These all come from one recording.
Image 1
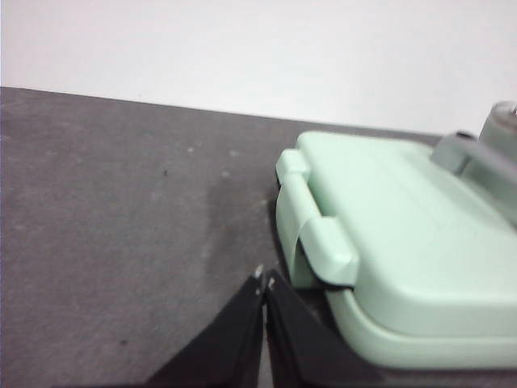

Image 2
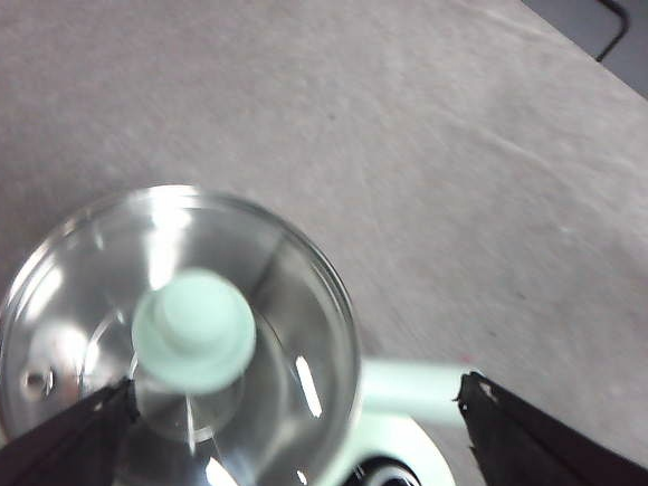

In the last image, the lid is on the left.
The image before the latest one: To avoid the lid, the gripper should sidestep left.
